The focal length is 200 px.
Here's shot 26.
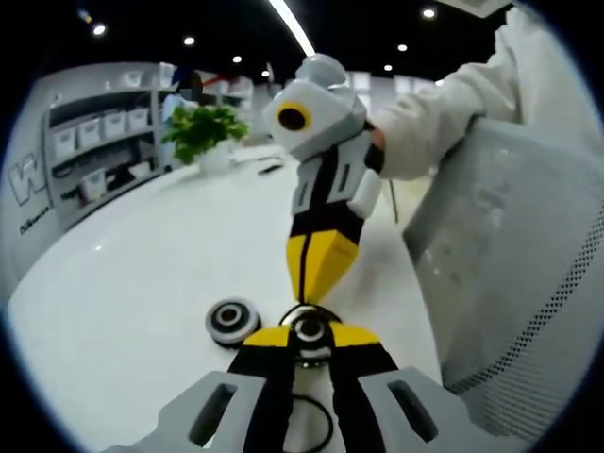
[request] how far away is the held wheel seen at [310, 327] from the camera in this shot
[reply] Roughly 0.124 m.
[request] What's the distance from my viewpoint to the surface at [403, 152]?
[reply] Roughly 0.194 m.
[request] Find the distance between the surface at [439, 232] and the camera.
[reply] Roughly 0.209 m.
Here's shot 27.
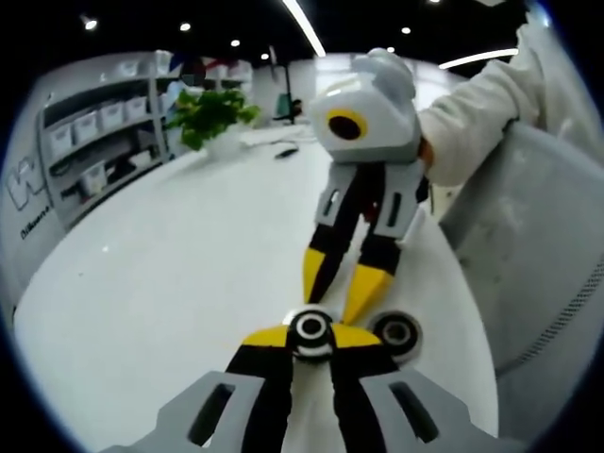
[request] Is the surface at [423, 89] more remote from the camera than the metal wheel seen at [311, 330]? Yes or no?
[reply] Yes.
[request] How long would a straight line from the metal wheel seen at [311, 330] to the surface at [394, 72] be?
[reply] Roughly 0.182 m.
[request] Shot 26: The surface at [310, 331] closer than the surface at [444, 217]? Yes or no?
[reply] Yes.
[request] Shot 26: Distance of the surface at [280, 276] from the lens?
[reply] Roughly 0.197 m.
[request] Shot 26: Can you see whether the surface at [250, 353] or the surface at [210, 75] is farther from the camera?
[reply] The surface at [210, 75].
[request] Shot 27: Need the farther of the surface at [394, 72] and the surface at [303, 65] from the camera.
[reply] The surface at [303, 65].
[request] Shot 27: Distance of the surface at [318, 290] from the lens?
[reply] Roughly 0.156 m.
